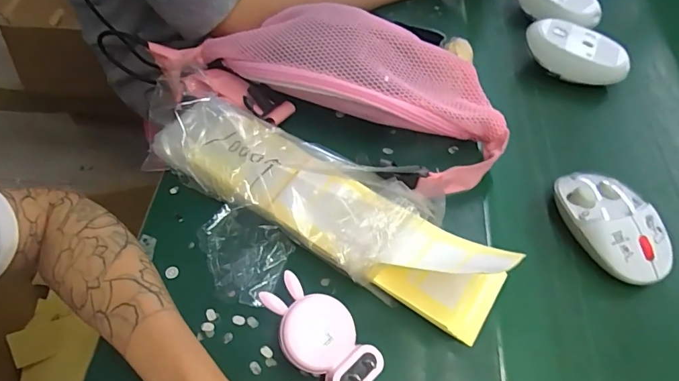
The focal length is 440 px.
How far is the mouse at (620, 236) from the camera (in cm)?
36.2
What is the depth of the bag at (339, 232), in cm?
36.0
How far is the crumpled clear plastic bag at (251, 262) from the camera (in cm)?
34.1
